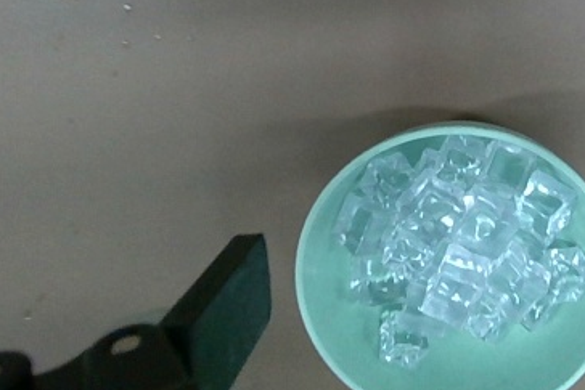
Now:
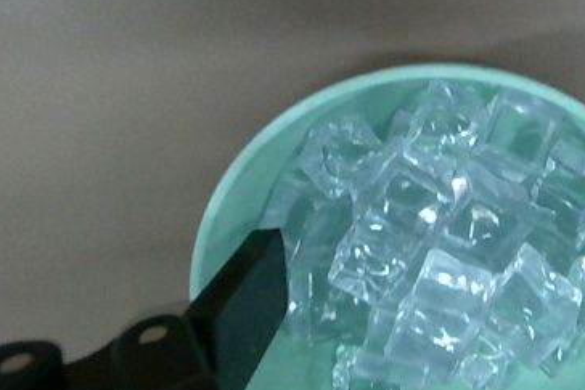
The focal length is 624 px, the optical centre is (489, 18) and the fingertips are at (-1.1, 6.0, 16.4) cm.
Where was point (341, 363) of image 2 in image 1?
[386, 322]
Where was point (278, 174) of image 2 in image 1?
[346, 192]
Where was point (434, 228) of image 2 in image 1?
[452, 230]
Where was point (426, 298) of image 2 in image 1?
[446, 276]
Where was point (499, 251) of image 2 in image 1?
[494, 244]
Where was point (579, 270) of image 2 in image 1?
[549, 258]
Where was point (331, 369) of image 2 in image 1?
[379, 327]
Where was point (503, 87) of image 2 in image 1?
[498, 139]
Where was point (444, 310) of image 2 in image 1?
[458, 284]
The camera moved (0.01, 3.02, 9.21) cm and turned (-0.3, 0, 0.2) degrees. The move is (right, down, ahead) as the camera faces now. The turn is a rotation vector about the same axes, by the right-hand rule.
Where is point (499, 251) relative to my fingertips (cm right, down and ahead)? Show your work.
In image 1: (494, 244)
Lens distortion: small, but the shift is too small to rely on once the turn is undone
Estimated depth ≈ 19.2 cm
Right of the camera = (x - centre x) * depth / focal length = (499 - 489) * 19.2 / 624 = 0.3 cm
Down from the camera = (y - centre y) * depth / focal length = (251 - 18) * 19.2 / 624 = 7.2 cm
From the fingertips = (right, down, depth) - fingertips = (0.3, 7.2, 19.2) - (-1.1, 6.0, 16.4) = (1.4, 1.2, 2.8) cm
Between the fingers? no
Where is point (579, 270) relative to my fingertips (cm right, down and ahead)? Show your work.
In image 1: (549, 258)
Lens distortion: small
Without the rotation = (549, 258) rotated by (0.3, 0, -0.2) degrees = (550, 254)
Disparity in x = 550 - 579 = -29 px
Pixels from centre = 550 - 489 = 61 px
Depth = (focal length * move right - pixels from centre * move ahead) / disparity = (624 * 0.01 - 61 * 9.21) / (-29) = (6.24 - 561.81) / (-29) = -555.57 / (-29) = 19.2 cm
Right of the camera = (x - centre x) * depth / focal length = (579 - 489) * 19.2 / 624 = 2.8 cm
Down from the camera = (y - centre y) * depth / focal length = (270 - 18) * 19.2 / 624 = 7.8 cm
From the fingertips = (right, down, depth) - fingertips = (2.8, 7.8, 19.2) - (-1.1, 6.0, 16.4) = (3.9, 1.8, 2.8) cm
Between the fingers? no
